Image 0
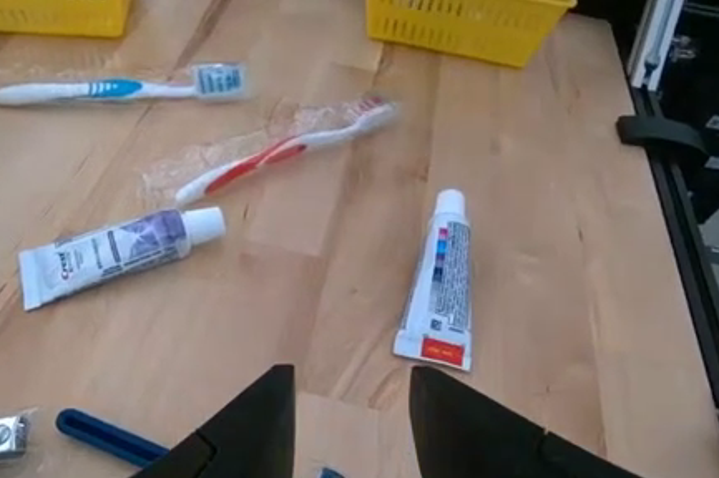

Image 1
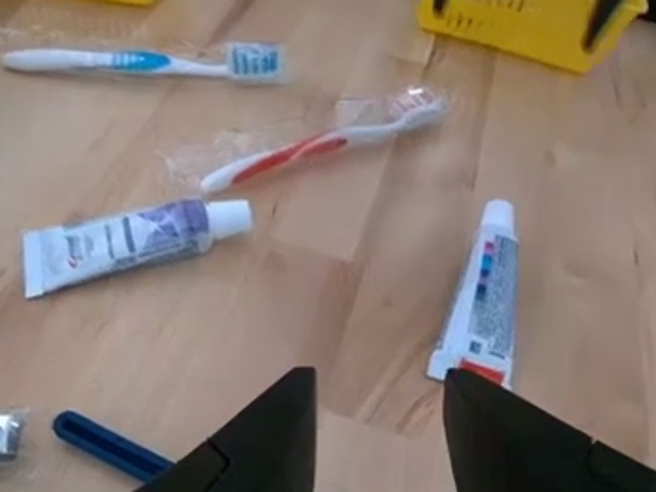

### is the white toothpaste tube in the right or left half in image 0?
left

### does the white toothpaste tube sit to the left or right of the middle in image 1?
left

